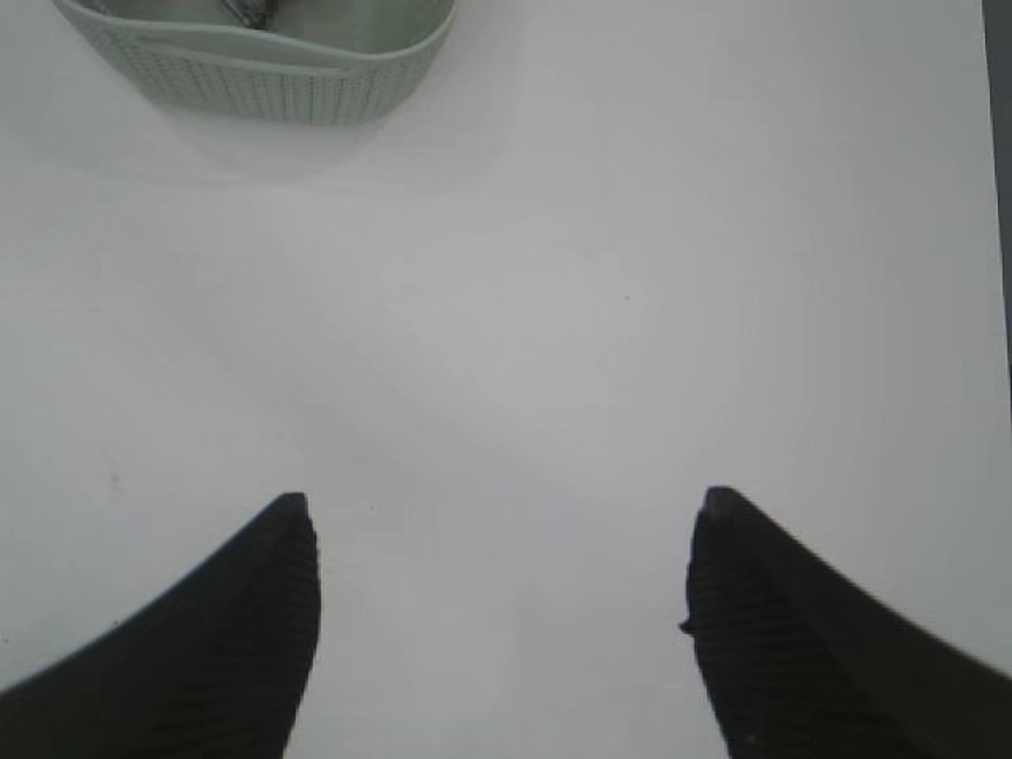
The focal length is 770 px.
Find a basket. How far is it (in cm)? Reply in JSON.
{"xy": [336, 62], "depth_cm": 27.1}
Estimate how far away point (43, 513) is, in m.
0.31
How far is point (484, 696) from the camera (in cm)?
33.9
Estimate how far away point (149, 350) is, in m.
0.33
